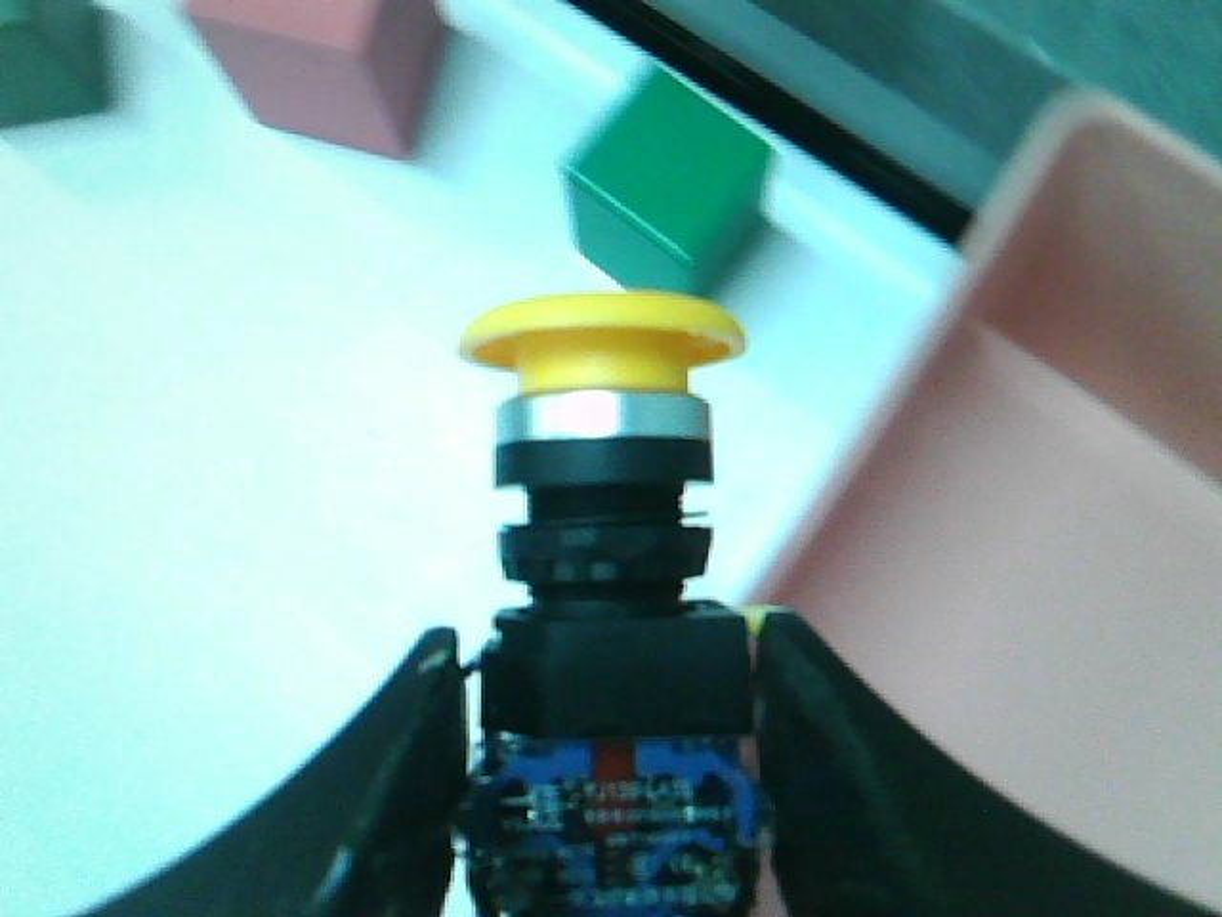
### Camera-to-pink cube at [337, 71] range (centimetres)? Tell me briefly.
30.1 centimetres, roughly.

### Grasp planning: width of the green cube at [663, 182] (centimetres)? Tell me briefly.
6.0 centimetres or so.

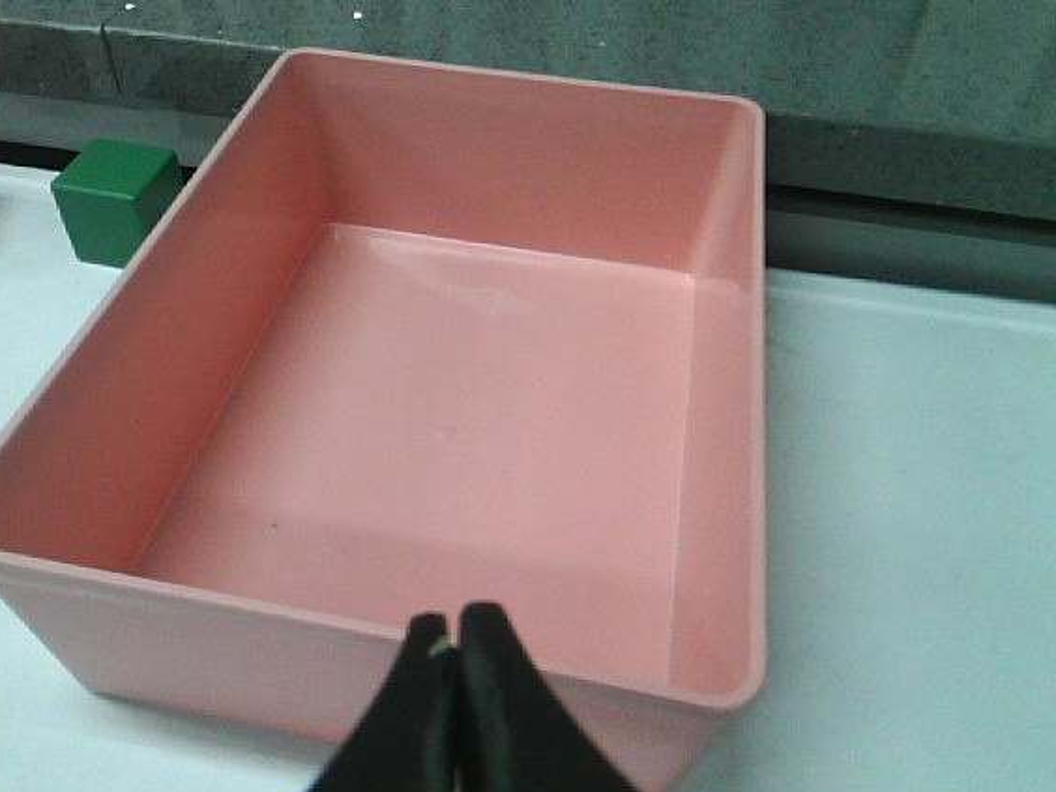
### Camera-to-pink bin range (centimetres)? Tell me briefly.
46.6 centimetres, roughly.

### Grasp planning: width of the pink bin (centimetres)? Tell me briefly.
23.7 centimetres or so.

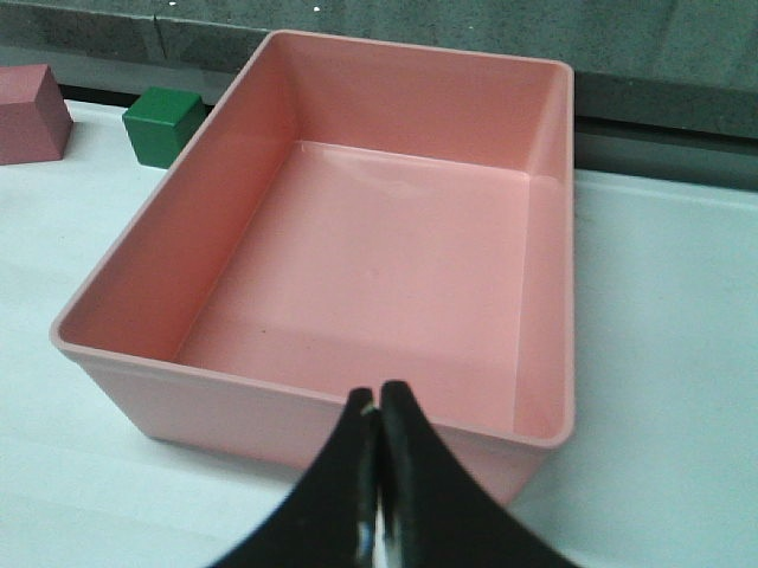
### Camera-to-pink cube at [36, 118] range (centimetres)? Tell me briefly.
48.4 centimetres, roughly.

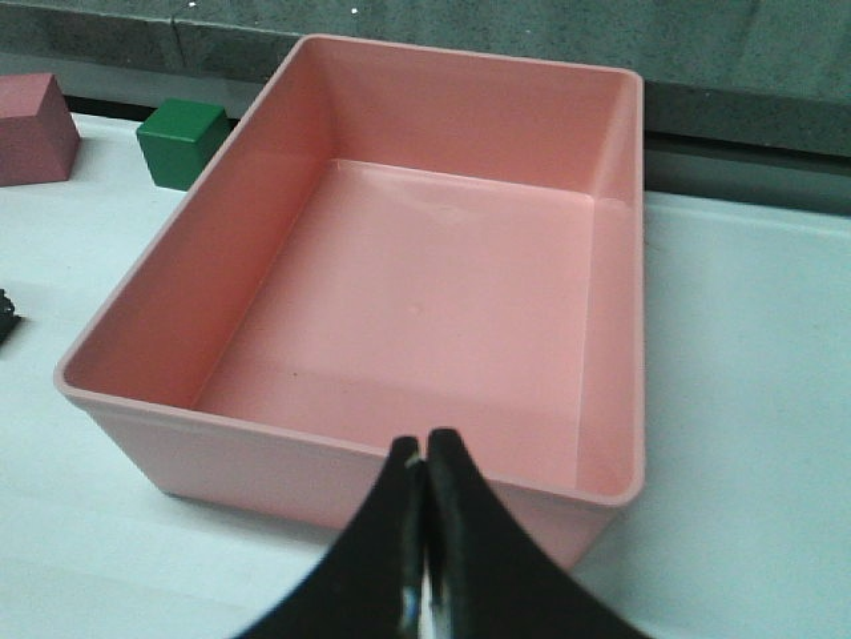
### Camera-to-pink cube at [40, 139] range (centimetres)? Tell me briefly.
48.6 centimetres, roughly.

